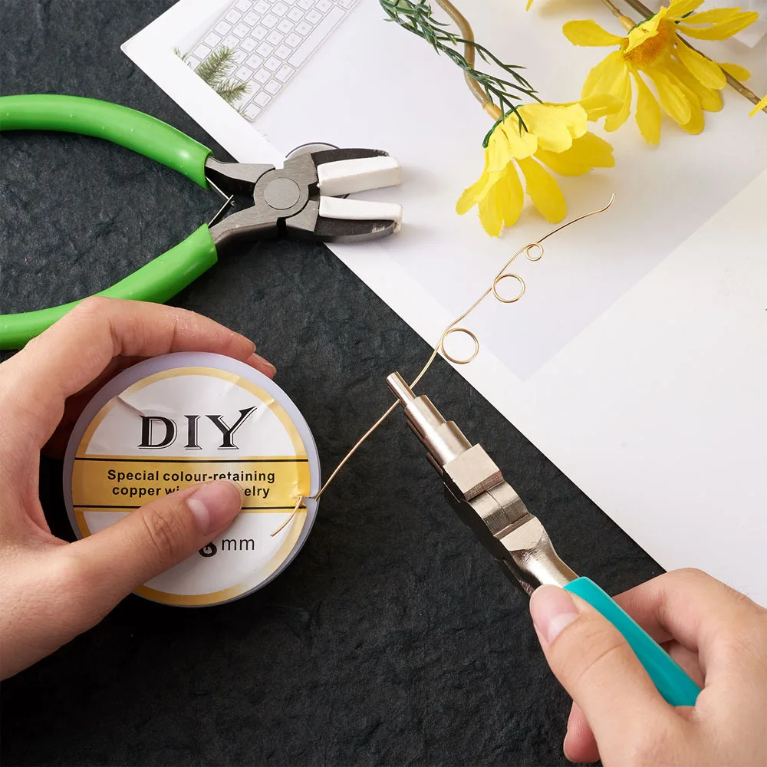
the stepped wire looping pliers near [522, 534] distance from viewpoint: 0.32 m
range to the point at [214, 123]: 0.42 m
estimated depth of the copper wire near [455, 328]: 0.40 m
point-to-point distance the copper wire near [455, 328]–the point at [476, 416]: 0.03 m
